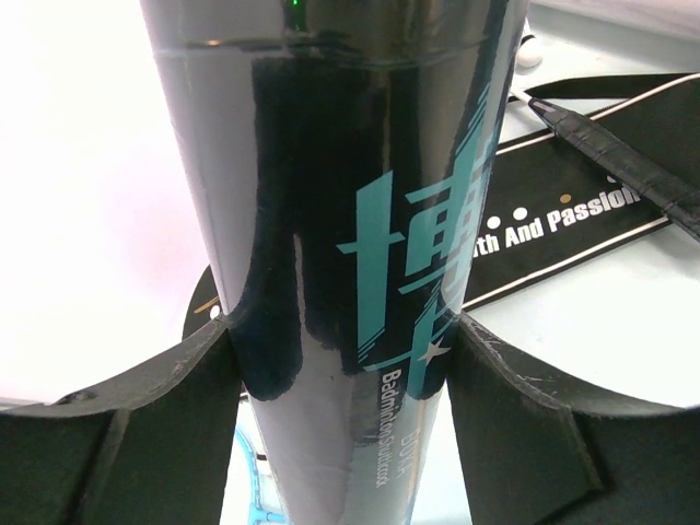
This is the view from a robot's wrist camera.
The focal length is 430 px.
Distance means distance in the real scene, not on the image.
**Please give distance of the spot at pixel (360, 249) from the spot at pixel (226, 198).**
~1.1 inches

**Could you check if the spot at pixel (360, 249) is closer to the camera than 8 inches?**
yes

**Tell me the distance between the camera and the spot at pixel (37, 46).**
Somewhere near 19.3 inches.

**what is distance of the spot at pixel (561, 479) to the camera**
Close to 2.5 inches.

